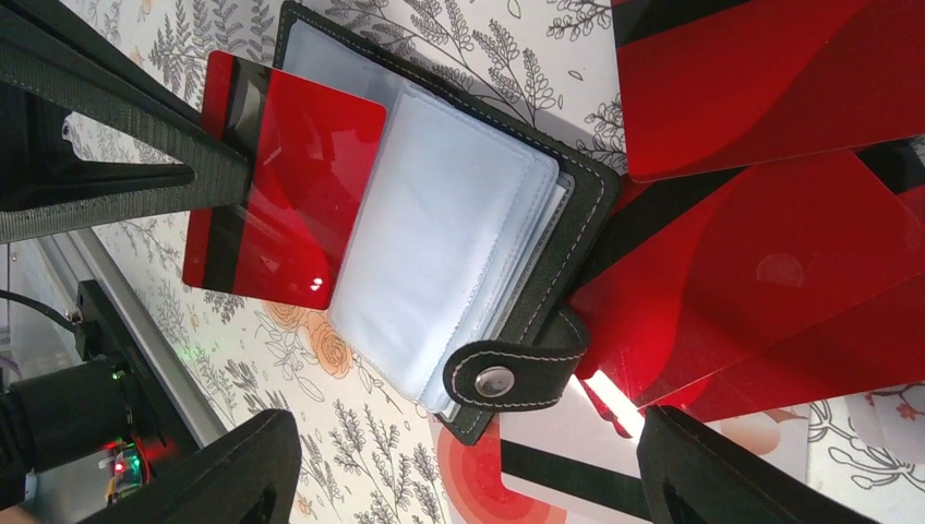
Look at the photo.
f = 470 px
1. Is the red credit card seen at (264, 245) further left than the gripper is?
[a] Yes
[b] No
[a] Yes
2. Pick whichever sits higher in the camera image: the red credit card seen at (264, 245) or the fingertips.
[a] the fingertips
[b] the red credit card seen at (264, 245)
[b] the red credit card seen at (264, 245)
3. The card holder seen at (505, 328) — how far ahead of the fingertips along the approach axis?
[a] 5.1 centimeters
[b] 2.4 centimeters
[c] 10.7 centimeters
[a] 5.1 centimeters
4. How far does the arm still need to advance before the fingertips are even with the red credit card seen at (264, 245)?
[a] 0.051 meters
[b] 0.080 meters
[b] 0.080 meters
